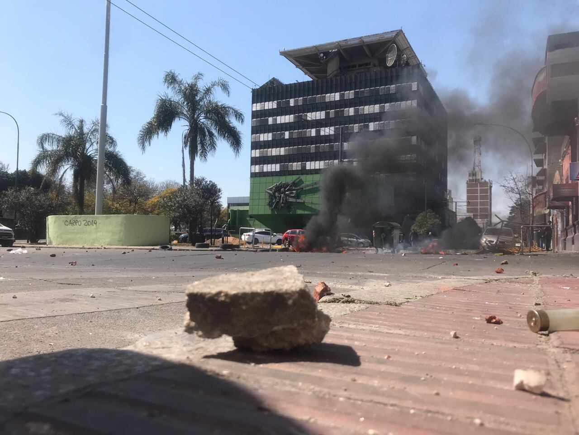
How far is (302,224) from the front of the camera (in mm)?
58094

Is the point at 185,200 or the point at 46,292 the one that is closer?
the point at 46,292

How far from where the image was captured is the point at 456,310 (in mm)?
3959

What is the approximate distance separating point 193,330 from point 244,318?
0.94 ft

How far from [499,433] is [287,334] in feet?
3.52

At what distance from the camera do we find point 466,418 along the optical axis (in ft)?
5.14

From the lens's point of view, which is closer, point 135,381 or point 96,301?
point 135,381

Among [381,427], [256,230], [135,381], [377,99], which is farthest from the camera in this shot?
[377,99]

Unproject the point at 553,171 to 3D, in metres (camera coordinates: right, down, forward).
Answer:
(20.27, -3.56, 35.56)

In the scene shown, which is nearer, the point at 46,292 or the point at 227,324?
the point at 227,324

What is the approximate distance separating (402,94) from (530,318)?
36943mm

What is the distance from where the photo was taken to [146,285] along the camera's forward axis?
6.95m

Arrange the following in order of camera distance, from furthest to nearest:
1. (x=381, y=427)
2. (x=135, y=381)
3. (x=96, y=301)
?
(x=96, y=301) → (x=135, y=381) → (x=381, y=427)

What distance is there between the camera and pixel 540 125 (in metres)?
26.9

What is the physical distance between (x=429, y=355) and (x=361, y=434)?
1.07 meters

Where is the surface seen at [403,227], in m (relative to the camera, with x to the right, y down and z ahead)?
(7.28, 0.65, 29.53)

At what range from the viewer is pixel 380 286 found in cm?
656

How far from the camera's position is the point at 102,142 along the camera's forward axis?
24.8 meters

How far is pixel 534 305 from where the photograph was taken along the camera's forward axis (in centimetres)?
438

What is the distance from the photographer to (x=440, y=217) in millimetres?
44000

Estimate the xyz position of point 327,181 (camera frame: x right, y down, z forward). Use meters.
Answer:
(2.24, -2.13, 27.41)

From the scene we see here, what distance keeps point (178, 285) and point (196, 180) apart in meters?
35.5

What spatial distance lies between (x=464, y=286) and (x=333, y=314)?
3.48 meters
